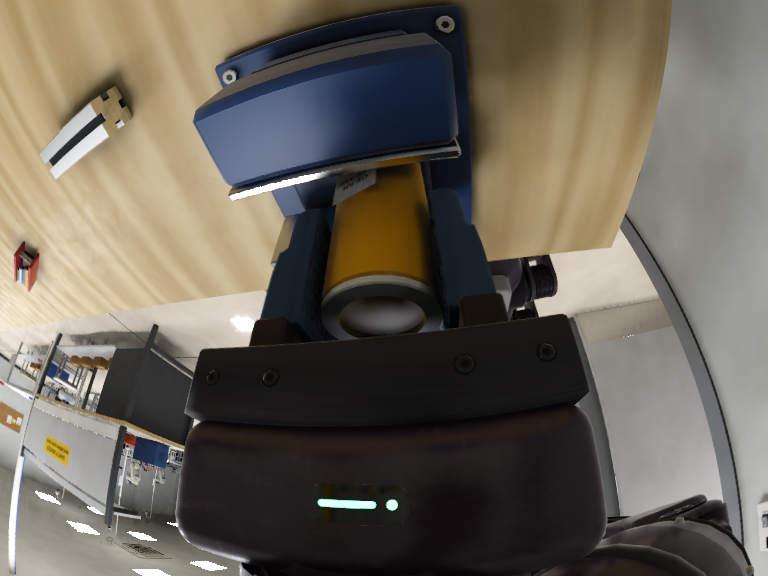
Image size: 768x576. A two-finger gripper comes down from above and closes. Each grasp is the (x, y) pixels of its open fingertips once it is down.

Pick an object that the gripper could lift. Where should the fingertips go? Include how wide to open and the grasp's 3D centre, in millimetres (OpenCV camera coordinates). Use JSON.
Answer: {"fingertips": [[72, 104], [103, 155]], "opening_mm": 52, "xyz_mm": [-227, -121, 145]}

